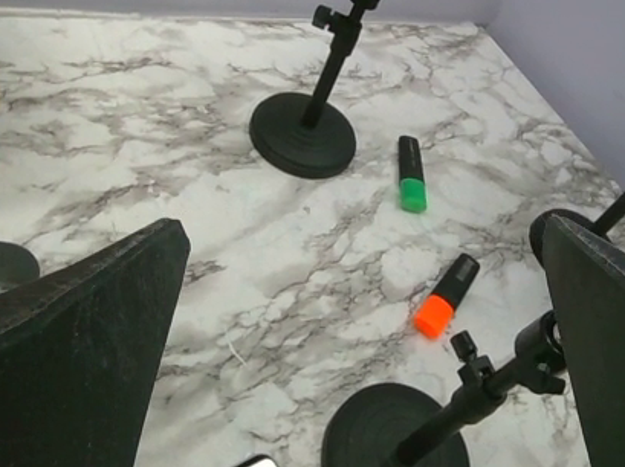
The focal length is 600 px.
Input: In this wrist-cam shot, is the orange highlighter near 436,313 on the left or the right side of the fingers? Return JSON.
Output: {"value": "right"}
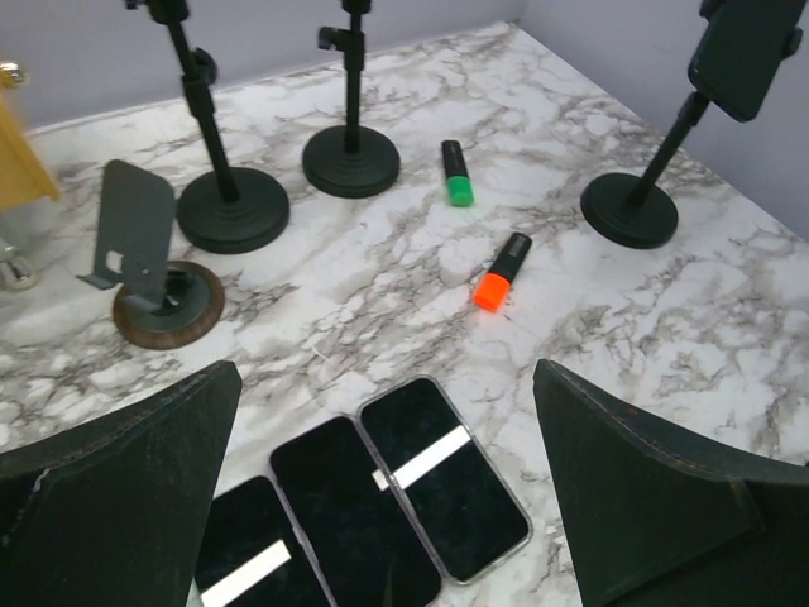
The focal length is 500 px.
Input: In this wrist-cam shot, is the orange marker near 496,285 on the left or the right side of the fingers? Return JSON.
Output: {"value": "right"}
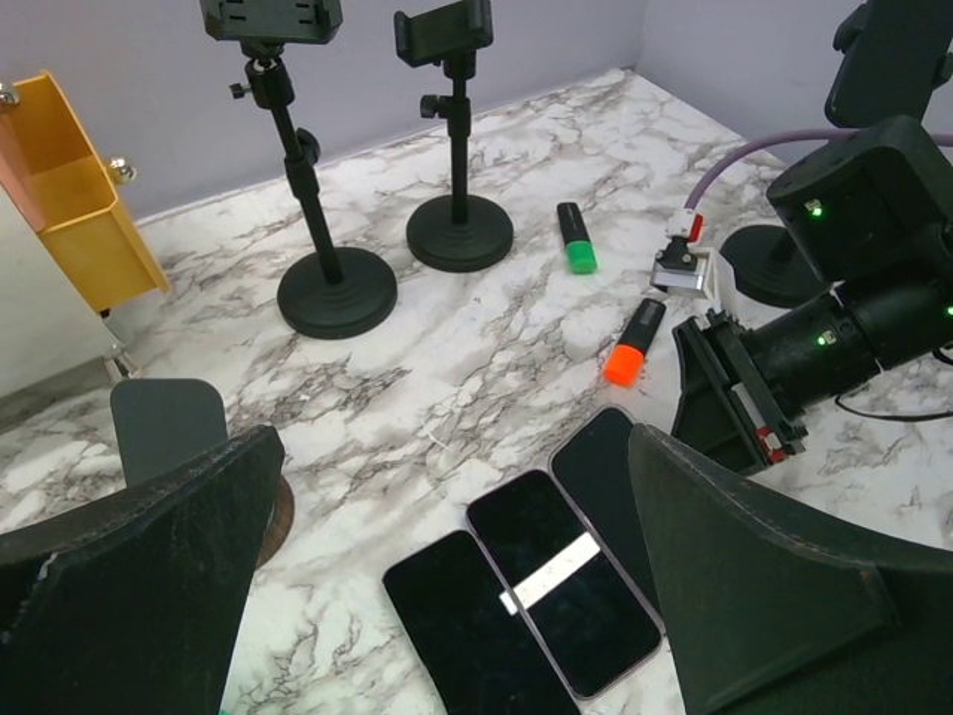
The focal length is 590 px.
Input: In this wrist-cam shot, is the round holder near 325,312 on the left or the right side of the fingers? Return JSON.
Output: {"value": "left"}
